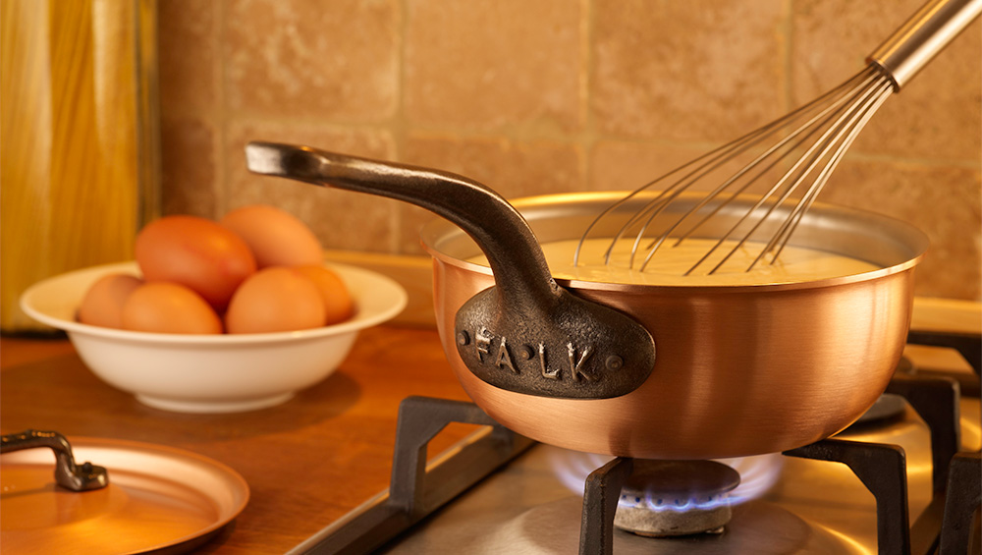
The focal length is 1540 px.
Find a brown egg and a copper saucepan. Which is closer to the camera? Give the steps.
Brown egg: pixel (194, 256), depth ≈ 78.2 cm
Copper saucepan: pixel (620, 329), depth ≈ 53.2 cm
Compare the depths: 53.2 < 78.2
Closer to the camera: copper saucepan
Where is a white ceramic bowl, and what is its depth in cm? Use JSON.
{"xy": [209, 354], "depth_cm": 74.3}
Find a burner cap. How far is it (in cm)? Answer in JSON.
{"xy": [676, 498], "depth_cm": 61.3}
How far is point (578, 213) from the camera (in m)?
0.683
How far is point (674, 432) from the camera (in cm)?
55.0
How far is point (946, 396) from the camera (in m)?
0.688
